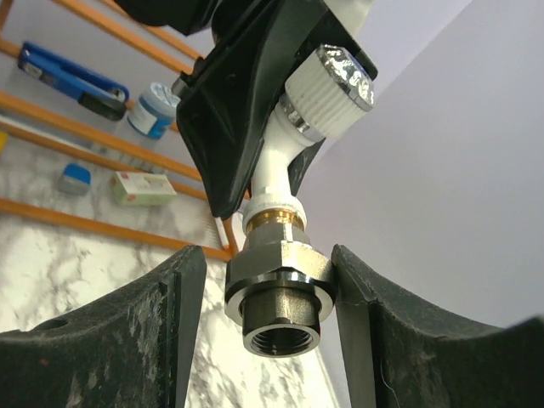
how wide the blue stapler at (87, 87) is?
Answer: 4.8 cm.
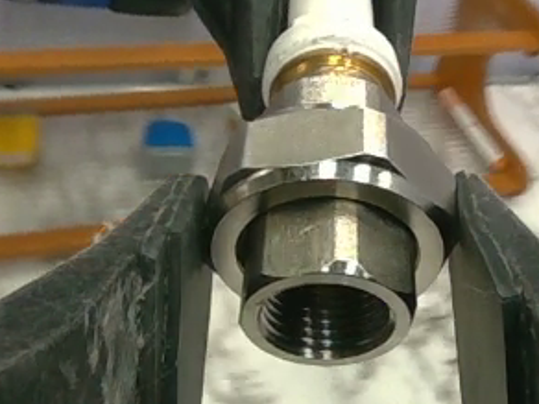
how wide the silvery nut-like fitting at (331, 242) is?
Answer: 3.8 cm.
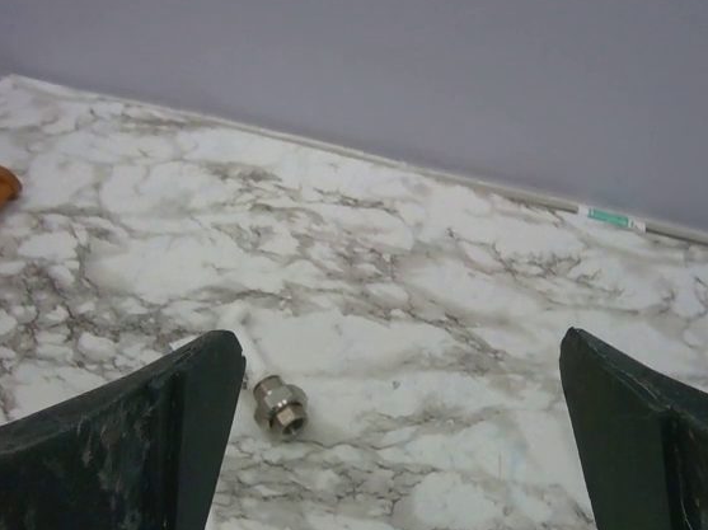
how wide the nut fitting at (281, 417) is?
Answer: 3.8 cm.
